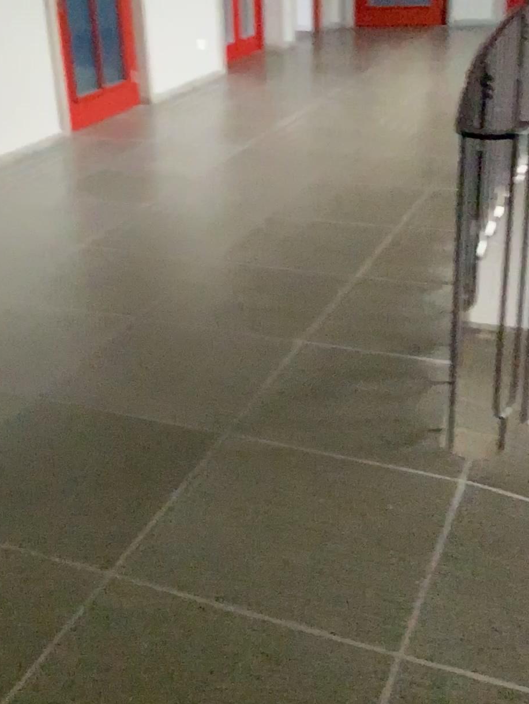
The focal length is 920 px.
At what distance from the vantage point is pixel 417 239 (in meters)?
4.25

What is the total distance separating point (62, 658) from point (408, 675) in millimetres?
704

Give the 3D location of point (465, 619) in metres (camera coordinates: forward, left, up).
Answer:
(2.03, -0.42, -0.56)

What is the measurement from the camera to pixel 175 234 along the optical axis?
4.38 m

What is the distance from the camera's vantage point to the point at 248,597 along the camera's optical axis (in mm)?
2109

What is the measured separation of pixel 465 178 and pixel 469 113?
25 cm

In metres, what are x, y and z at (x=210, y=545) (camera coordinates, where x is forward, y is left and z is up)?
(2.28, 0.13, -0.47)

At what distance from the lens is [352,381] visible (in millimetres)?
3013

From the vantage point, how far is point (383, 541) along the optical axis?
2.28 m

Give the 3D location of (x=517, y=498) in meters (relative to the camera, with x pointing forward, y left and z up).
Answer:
(2.42, -0.64, -0.37)

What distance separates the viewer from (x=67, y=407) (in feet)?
9.44

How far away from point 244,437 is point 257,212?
2.14m

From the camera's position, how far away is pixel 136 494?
8.09 ft

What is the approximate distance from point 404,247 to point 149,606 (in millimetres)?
2467

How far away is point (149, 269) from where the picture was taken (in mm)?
3977

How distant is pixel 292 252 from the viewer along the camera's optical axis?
412cm

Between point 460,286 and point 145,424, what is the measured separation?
123cm
